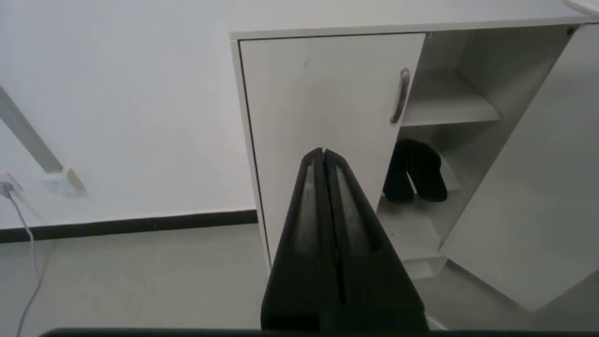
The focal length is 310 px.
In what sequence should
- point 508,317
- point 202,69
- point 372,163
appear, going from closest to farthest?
point 372,163 < point 202,69 < point 508,317

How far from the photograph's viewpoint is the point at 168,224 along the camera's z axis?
105.1cm

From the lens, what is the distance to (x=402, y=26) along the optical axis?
387mm

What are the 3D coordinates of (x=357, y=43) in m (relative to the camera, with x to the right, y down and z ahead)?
(0.077, -0.166, 0.397)

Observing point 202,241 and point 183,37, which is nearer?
point 183,37

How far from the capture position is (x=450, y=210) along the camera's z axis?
82.0 centimetres

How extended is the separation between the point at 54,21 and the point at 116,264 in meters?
0.726

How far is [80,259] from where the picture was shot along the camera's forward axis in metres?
1.007

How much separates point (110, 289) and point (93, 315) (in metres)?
0.078

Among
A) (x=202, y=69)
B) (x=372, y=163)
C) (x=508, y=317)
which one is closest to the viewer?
(x=372, y=163)

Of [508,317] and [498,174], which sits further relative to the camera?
[508,317]

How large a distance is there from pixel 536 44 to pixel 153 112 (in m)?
0.801

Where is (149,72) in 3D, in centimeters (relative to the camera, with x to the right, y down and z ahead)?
(-33.3, -22.2, 68.8)

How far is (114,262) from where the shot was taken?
3.282ft

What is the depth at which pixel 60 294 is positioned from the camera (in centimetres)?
93.7

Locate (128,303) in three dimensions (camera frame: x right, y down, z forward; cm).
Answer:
(-50.7, 39.7, 91.6)

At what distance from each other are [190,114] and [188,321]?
23.05 inches

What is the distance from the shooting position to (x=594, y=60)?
0.442 meters

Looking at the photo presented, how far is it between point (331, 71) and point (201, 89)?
0.414 m

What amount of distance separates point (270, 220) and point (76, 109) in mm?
545

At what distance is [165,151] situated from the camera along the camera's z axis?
84.3cm

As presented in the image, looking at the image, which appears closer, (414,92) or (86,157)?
(414,92)

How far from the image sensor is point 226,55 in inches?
26.33
